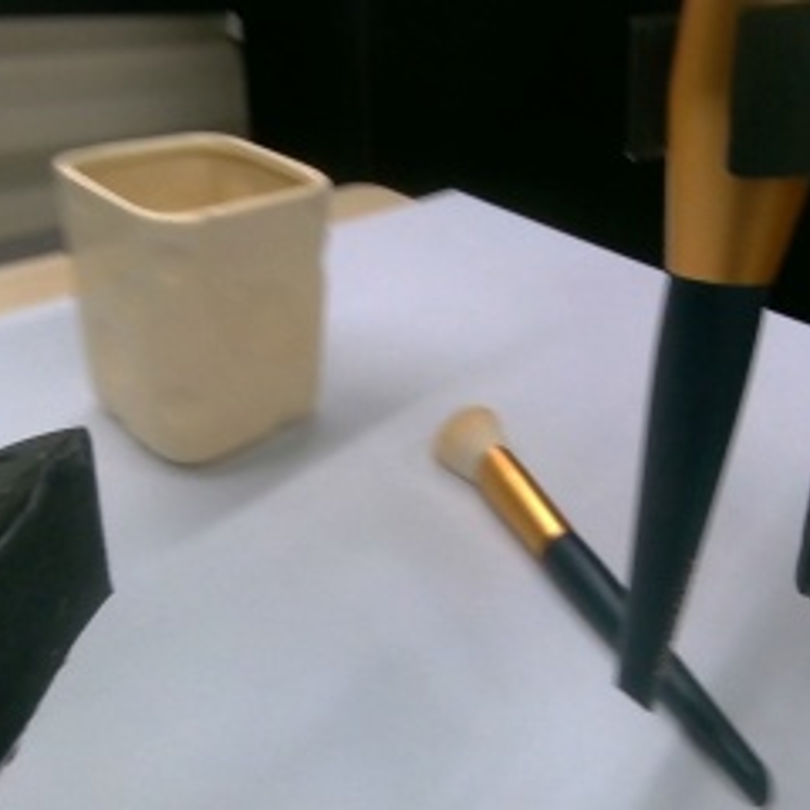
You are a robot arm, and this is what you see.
How long is the cup, as best you can tell (inches)? Digits only. 5
Does the cup measure wider than 4.9 in across? No.
Work out how far the small brush at (470,447) is from the camera's viewpoint. I need it in inches. Digits only. 12
If you measured straight from the cup at (173,342) to the gold ferrule at (531,514) with a ruler, what would you get (inches)? Digits only. 6
